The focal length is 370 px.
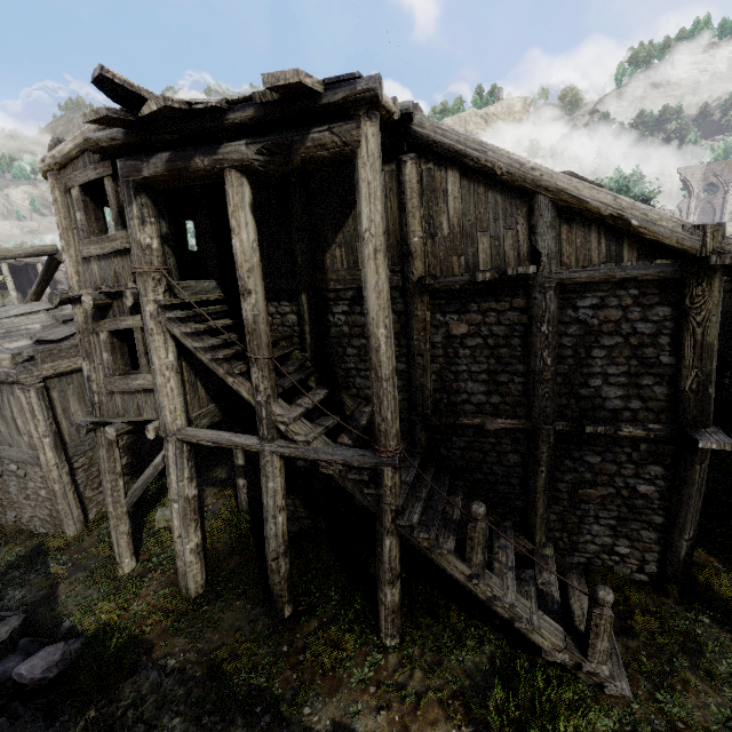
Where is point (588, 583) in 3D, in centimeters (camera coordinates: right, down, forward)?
(449, 440, 739)

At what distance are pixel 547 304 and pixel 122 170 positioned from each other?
26.0ft

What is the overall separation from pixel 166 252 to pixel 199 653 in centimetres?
797

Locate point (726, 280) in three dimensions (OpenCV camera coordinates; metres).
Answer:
(12.69, -3.00, 12.87)

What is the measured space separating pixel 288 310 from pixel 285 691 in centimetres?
737

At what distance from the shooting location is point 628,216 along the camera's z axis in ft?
19.9

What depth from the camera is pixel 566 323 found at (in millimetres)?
6828

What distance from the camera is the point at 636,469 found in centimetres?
695

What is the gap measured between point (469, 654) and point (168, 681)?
559 centimetres

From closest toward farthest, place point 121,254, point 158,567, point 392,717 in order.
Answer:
point 392,717 → point 121,254 → point 158,567

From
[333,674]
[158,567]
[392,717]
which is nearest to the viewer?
[392,717]

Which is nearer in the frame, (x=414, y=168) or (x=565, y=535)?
(x=414, y=168)

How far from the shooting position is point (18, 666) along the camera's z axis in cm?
688

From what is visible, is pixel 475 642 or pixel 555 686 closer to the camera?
pixel 555 686

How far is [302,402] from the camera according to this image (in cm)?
726

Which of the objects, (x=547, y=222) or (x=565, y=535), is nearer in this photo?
(x=547, y=222)

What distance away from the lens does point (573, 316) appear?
22.2 ft

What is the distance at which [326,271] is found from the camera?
802 cm

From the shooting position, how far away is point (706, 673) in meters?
5.87

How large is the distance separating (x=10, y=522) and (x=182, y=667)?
31.2 feet

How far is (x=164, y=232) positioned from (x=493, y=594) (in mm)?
8880

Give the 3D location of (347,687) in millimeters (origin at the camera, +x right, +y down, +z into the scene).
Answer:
(-329, 5605, 6371)

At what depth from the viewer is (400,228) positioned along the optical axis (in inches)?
291
